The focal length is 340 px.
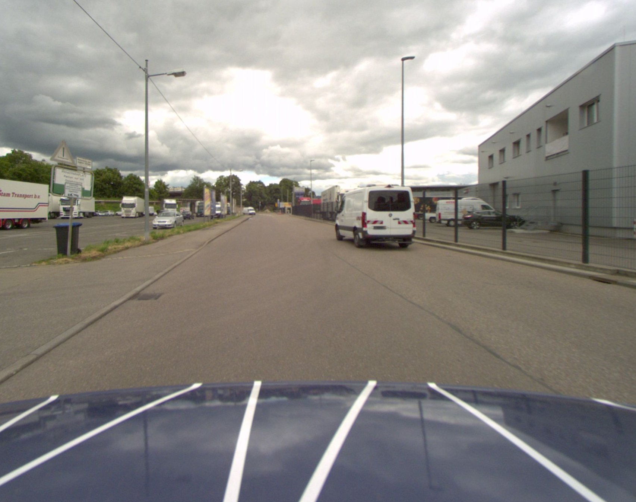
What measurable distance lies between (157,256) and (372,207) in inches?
304

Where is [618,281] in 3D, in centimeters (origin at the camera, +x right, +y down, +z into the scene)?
(577, 52, 801)

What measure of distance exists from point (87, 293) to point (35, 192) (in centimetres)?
2829

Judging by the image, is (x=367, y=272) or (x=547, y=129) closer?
(x=367, y=272)

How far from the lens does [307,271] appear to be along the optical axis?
9.13 metres

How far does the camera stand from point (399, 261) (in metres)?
11.1

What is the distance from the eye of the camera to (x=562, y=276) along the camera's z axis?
870cm

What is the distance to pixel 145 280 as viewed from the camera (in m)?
7.72

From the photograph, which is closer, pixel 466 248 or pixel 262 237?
pixel 466 248

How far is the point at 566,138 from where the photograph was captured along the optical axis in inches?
945

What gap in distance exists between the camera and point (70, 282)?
7.13m

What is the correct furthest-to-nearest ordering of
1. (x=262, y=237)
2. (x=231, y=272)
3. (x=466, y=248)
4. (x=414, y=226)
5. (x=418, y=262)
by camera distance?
(x=262, y=237) > (x=466, y=248) > (x=414, y=226) > (x=418, y=262) > (x=231, y=272)

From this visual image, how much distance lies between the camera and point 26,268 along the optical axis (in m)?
8.13

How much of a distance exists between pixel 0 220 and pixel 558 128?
41701mm

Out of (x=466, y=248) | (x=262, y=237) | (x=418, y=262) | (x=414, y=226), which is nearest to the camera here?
(x=418, y=262)

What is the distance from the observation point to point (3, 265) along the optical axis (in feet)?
28.0

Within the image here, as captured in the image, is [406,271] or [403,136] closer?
[406,271]

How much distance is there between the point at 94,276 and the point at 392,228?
9040 millimetres

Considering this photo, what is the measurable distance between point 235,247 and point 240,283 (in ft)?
22.7

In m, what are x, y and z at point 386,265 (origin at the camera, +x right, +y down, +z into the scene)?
(1.80, 0.35, 10.26)

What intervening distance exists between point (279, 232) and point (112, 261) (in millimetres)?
13180

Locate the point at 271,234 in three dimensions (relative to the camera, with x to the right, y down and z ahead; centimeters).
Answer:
(-308, -104, 2102)

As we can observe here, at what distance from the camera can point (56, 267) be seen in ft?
27.6
